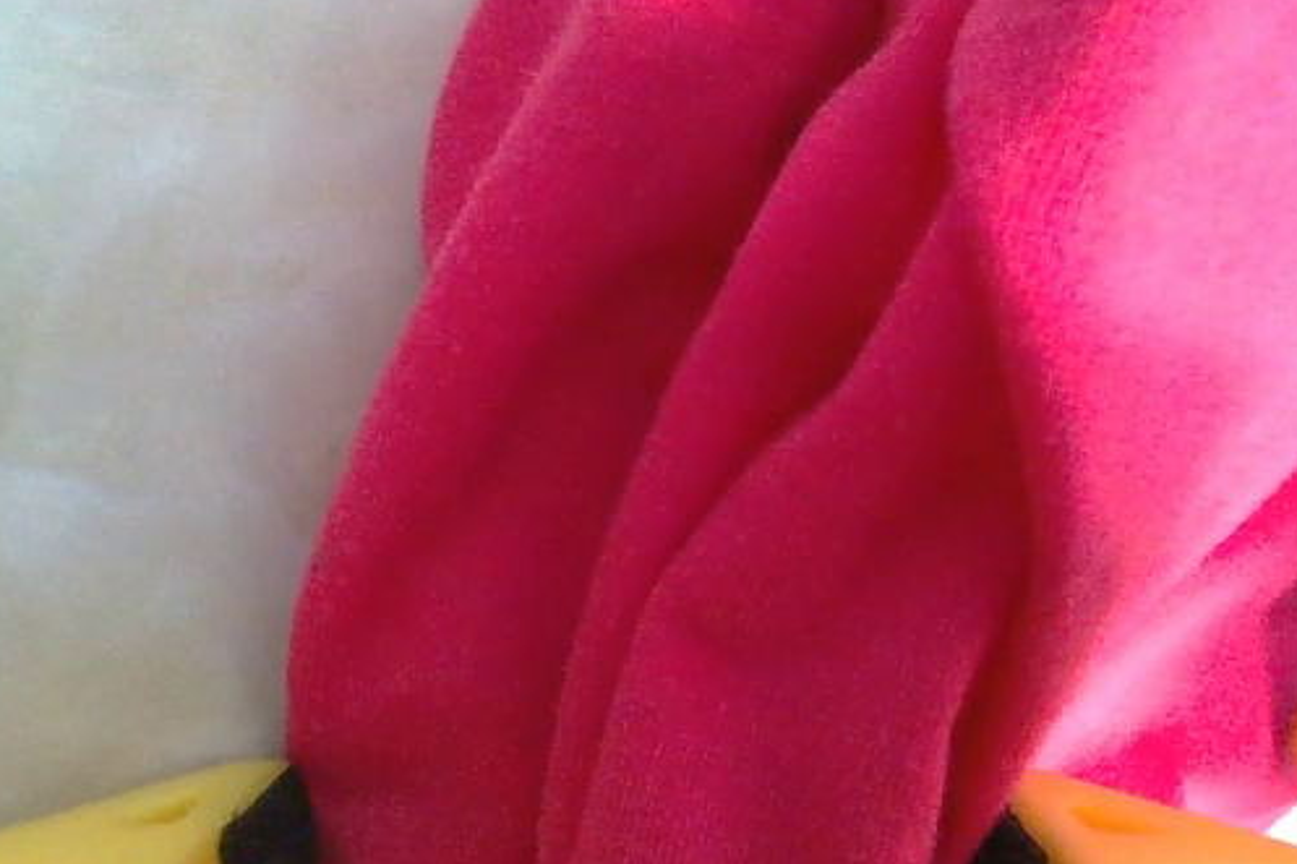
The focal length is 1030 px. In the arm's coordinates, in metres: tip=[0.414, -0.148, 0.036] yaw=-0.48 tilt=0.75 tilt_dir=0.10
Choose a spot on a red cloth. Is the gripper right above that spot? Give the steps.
Red cloth: pixel (695, 460)
Spot straight below the gripper: (636, 814)
Error right in the image ≈ -0.004 m
Error up in the image ≈ 0.034 m
Image right, in the arm's axes = (cos(yaw), sin(yaw)) = (cos(-0.48), sin(-0.48)) = (0.887, -0.462)
Image up, in the arm's axes = (-sin(yaw), cos(yaw)) = (0.462, 0.887)
Move = error right × image right + error up × image up = -0.004 × (0.887, -0.462) + 0.034 × (0.462, 0.887) = (0.012, 0.032) m
Goal = tip + move = (0.414, -0.148) + (0.012, 0.032) = (0.426, -0.116) m
Length of the move = √(0.012² + 0.032²) = 0.034 m
Lined up (within 0.02 m)? 0.034 ≥ 0.02, so no
